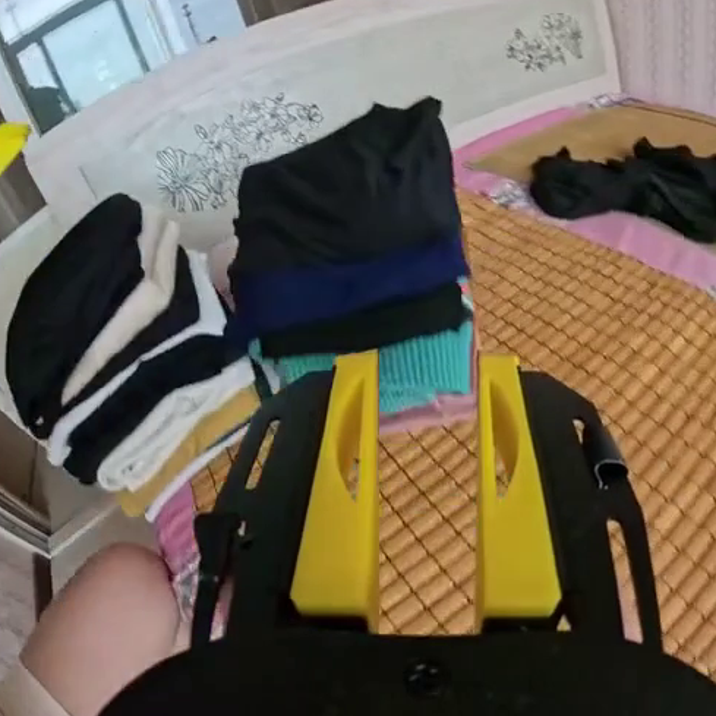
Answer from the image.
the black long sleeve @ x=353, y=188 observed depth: 0.443 meters
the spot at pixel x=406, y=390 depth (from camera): 0.434 meters
